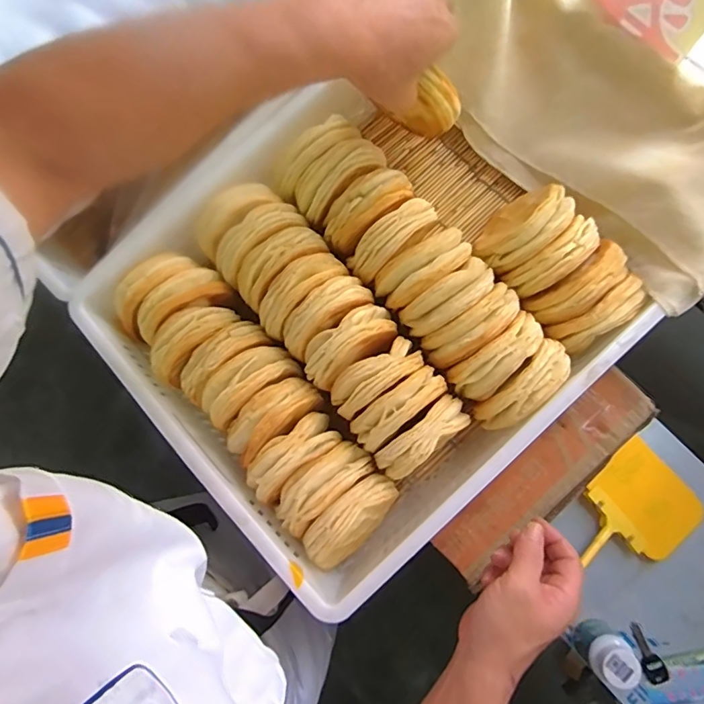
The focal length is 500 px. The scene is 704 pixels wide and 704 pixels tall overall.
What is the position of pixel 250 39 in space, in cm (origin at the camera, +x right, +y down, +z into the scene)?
(-6.2, -19.3, 30.9)

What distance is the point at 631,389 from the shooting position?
1.907 feet

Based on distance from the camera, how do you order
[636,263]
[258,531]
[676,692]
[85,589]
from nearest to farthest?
[85,589], [258,531], [636,263], [676,692]

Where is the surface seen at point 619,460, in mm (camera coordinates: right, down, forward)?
(347, 141, 651)

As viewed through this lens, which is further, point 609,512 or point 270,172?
point 609,512

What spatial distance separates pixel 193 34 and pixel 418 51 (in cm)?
17.9

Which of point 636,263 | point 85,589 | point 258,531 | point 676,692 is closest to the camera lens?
point 85,589

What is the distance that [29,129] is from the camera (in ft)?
0.901

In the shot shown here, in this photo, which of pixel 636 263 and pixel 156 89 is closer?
pixel 156 89

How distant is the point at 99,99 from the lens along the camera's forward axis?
0.287 m

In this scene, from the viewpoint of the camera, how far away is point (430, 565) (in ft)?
4.406

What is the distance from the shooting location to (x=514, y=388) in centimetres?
47.8

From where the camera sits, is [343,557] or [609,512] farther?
[609,512]

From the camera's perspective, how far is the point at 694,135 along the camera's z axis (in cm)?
49.5

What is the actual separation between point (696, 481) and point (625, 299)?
1.240 ft

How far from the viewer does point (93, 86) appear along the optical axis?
0.925ft

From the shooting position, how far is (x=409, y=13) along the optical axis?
0.378m

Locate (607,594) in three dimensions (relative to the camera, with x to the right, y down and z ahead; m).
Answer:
(0.333, 0.315, 0.652)

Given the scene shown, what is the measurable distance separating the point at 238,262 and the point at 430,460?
1.002ft

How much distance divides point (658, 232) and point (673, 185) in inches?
1.77

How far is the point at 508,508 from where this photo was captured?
0.579 m

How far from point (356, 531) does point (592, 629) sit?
0.358 metres

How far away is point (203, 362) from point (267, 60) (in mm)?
286
